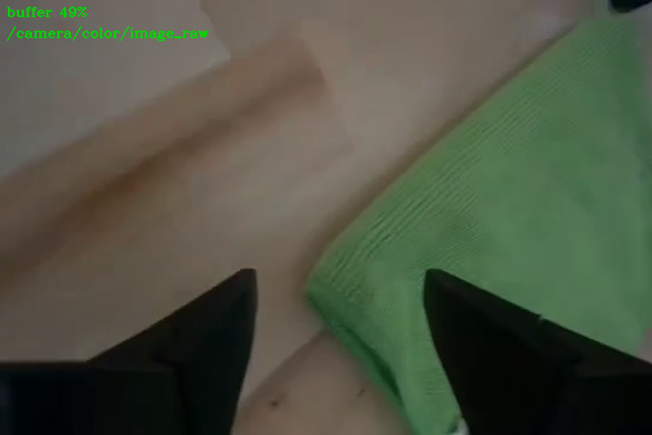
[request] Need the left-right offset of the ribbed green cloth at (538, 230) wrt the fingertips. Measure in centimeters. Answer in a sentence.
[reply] In the left-right direction, the ribbed green cloth at (538, 230) is displaced from the claw by 9.7 cm to the right.
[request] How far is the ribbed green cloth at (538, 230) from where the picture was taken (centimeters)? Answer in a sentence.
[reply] The ribbed green cloth at (538, 230) has a depth from the camera of 18.4 cm.
